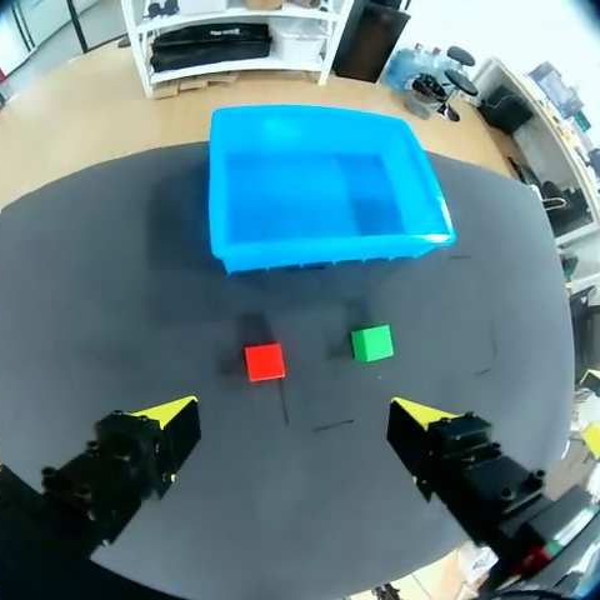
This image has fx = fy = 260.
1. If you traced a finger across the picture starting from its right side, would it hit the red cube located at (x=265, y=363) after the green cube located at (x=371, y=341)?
yes
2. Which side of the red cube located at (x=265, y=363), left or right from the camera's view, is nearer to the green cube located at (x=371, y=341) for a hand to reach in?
right
